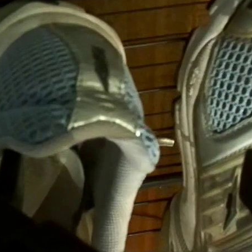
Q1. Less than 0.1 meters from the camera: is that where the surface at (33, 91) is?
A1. No

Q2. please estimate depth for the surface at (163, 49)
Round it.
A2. ~59 centimeters

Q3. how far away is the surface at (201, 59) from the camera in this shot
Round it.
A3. ~22 centimeters

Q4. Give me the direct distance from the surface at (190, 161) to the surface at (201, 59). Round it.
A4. ~6 centimeters

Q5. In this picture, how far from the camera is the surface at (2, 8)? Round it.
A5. ~19 centimeters

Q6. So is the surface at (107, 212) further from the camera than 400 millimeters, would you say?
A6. No

